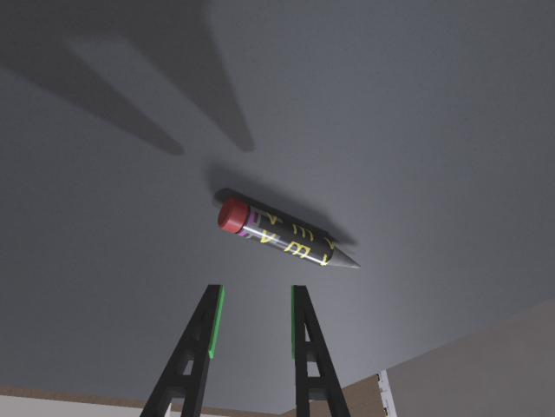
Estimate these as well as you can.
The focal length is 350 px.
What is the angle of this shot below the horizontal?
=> 43 deg
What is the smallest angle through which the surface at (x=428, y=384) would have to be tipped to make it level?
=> 90 deg
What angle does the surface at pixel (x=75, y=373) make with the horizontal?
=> 0 deg
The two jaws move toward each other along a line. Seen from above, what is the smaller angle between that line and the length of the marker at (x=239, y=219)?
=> 36 deg
